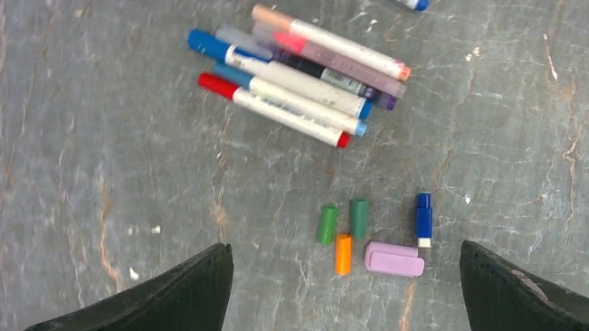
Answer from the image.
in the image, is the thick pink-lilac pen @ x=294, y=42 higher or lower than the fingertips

higher

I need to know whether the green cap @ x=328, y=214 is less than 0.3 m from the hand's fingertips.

yes

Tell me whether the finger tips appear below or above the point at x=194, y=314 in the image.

above

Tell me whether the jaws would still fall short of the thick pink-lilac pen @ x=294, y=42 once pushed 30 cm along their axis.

no

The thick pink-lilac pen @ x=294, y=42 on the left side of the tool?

yes

